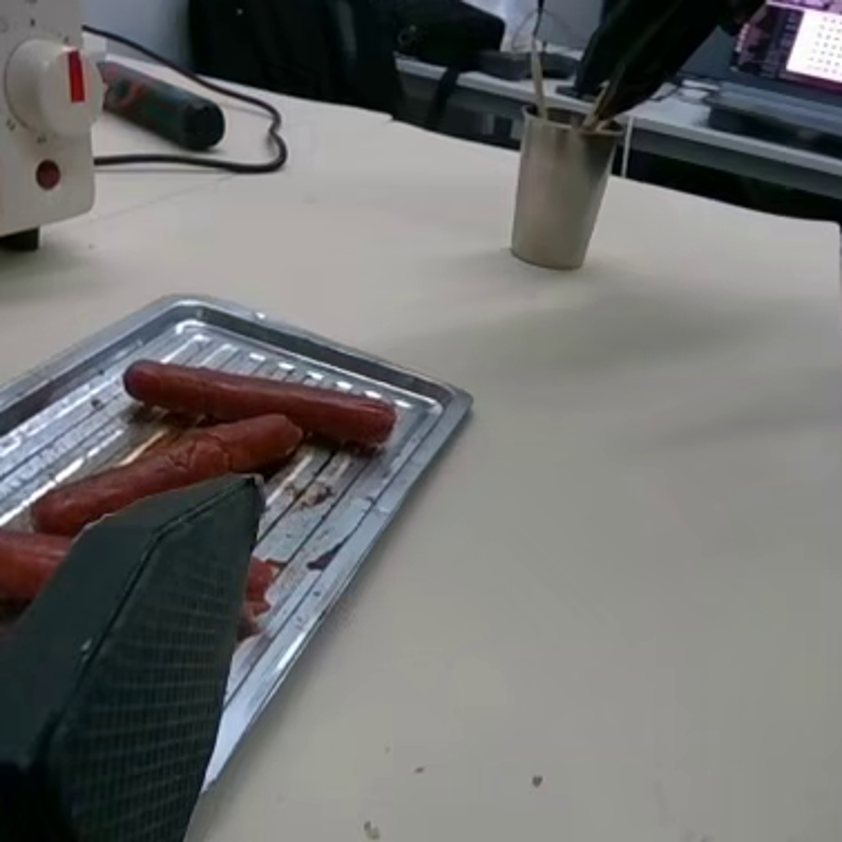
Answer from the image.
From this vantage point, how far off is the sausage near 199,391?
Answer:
30.5 cm
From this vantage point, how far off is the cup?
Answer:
49.7 cm
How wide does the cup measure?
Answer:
5.0 cm
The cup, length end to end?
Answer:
8.7 cm
